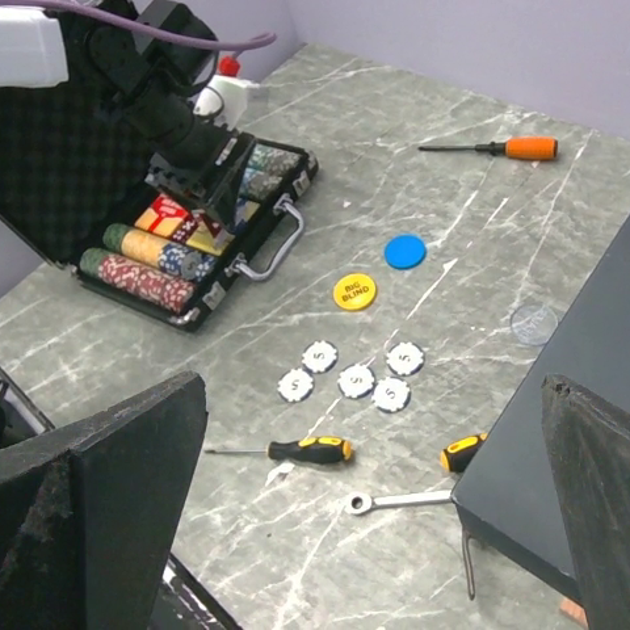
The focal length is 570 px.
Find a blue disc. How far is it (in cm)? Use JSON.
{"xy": [407, 250], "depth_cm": 69.2}
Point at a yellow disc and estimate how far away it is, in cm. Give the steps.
Position in the image: (352, 294)
Edges: (334, 292), (376, 292)
Apparent size = 376 - 334 = 42 px
Physical size ~ 5.0 cm
Distance from the camera = focal length * physical size / apparent size = 570 * 5.0 / 42 = 67.9 cm
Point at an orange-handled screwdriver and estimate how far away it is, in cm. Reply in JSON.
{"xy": [534, 147], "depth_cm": 72.7}
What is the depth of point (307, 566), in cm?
51.3
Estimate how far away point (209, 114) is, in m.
0.628
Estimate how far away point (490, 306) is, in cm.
63.0
